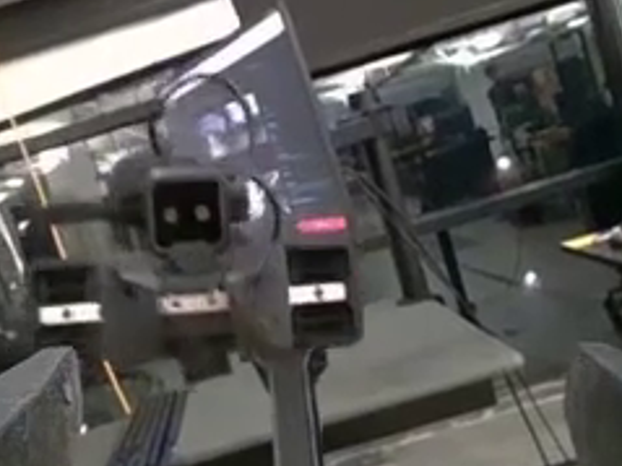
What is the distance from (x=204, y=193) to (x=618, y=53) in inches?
139.58

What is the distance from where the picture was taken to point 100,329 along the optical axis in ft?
1.54

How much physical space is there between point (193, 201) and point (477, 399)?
2.261 feet

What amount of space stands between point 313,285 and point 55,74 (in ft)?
11.04

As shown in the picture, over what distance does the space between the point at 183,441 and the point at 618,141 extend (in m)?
3.09

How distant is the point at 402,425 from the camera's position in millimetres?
1102

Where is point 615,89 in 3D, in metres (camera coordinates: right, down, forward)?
(1.309, -0.620, 3.732)

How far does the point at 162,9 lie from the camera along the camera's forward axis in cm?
357.6

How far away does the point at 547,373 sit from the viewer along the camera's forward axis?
12.593ft

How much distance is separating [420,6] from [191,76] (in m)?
2.42

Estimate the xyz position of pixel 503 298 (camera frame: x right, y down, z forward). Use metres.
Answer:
(0.852, 0.291, 3.832)

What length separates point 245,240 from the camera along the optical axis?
1.715 feet

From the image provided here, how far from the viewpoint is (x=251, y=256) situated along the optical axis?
514 mm

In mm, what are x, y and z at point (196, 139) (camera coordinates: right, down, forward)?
(-197, -159, 1426)

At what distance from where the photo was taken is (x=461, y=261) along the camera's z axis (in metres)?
3.81

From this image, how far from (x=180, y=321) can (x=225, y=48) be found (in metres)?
0.81

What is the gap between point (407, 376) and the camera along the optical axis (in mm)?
1179

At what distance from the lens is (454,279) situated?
3824 millimetres
